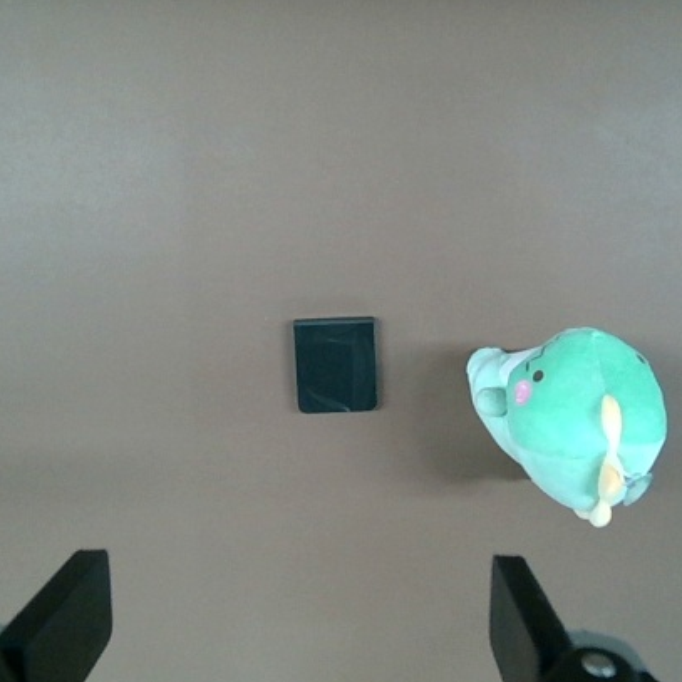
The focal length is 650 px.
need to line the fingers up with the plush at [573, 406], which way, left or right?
Right.
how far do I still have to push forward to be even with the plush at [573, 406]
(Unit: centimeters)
Approximately 24.7 centimeters.
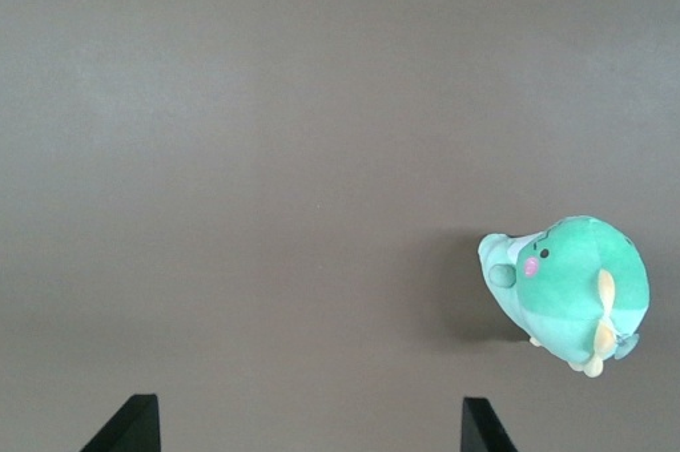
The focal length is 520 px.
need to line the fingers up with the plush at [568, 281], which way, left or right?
Right.
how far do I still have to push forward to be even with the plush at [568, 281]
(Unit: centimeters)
Approximately 24.1 centimeters.
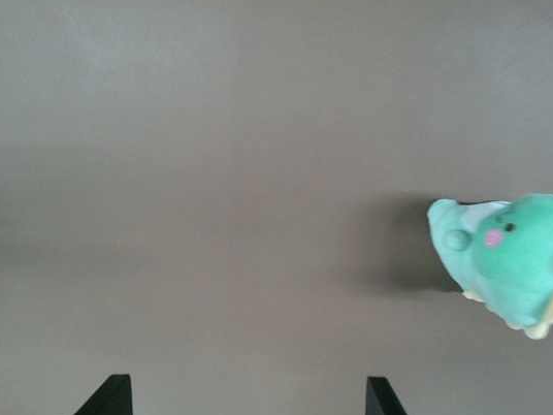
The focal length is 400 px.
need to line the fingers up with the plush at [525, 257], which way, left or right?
Right.
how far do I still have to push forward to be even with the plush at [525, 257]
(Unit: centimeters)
Approximately 17.8 centimeters.
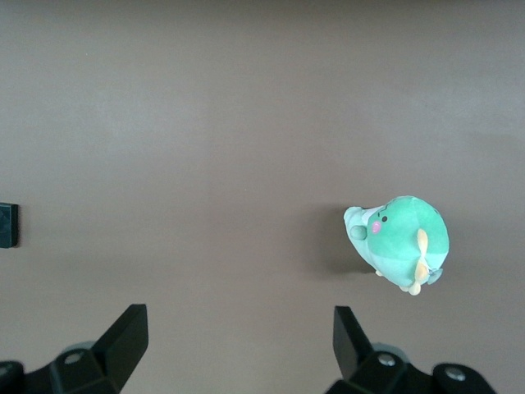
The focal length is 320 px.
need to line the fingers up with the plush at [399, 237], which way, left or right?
Right.
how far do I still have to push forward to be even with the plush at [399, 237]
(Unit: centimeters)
Approximately 24.1 centimeters.
